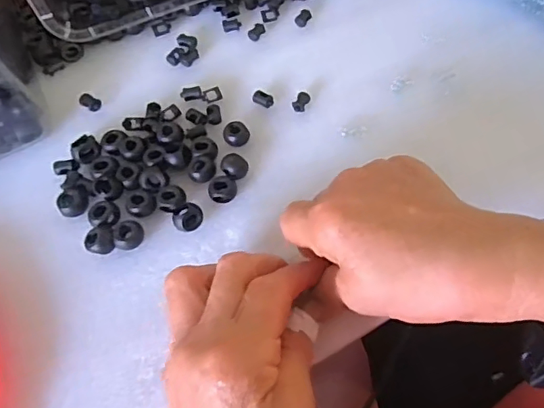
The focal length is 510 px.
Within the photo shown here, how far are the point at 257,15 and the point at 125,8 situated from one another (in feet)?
0.330

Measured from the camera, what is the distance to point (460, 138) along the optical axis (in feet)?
1.124

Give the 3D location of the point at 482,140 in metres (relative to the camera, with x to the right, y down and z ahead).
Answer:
(0.150, -0.045, 0.342)

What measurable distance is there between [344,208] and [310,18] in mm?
229

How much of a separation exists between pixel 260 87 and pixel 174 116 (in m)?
0.064

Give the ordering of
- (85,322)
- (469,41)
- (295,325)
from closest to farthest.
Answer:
1. (295,325)
2. (85,322)
3. (469,41)

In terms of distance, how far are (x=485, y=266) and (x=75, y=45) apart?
13.80 inches

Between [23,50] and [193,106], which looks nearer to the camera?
[193,106]

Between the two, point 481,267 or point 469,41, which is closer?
point 481,267

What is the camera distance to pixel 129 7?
420 mm

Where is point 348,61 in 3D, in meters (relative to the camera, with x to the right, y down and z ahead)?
(0.060, -0.111, 0.385)

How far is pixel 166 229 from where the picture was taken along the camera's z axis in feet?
1.147

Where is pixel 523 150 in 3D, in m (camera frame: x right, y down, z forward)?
(0.179, -0.038, 0.339)

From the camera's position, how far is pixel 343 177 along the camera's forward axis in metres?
0.258

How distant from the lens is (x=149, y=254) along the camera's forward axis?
34.5cm

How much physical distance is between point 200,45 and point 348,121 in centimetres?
13.8

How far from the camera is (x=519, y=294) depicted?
0.709 feet

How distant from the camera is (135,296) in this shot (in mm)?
334

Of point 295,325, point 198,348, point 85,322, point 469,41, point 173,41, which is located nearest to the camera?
point 198,348

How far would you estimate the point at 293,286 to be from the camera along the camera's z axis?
0.903 ft

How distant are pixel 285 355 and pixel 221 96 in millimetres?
202

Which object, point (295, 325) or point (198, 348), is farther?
point (295, 325)

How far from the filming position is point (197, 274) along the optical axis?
0.291 m
